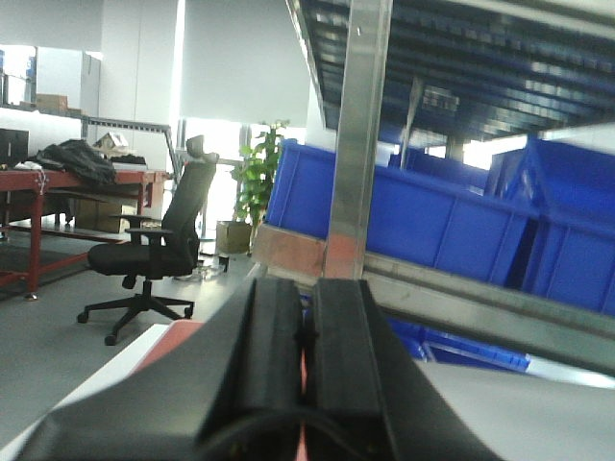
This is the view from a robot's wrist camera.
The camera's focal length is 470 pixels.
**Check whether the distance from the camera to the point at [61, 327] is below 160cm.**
no

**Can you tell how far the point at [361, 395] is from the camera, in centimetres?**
around 7.5cm

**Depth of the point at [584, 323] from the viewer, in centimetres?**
around 80.0cm

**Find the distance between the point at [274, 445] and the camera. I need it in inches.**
around 3.0in

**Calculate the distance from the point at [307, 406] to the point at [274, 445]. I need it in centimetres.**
around 0.8cm

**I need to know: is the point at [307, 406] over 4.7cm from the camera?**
yes

